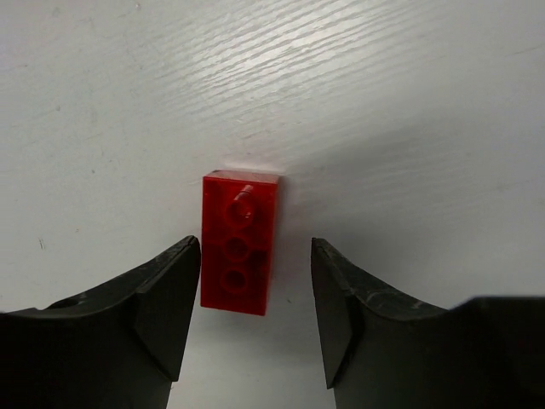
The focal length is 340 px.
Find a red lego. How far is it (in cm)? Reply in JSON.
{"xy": [239, 199], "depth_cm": 14.3}
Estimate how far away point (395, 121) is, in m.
0.146
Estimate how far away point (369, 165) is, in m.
0.153
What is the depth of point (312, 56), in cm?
14.4
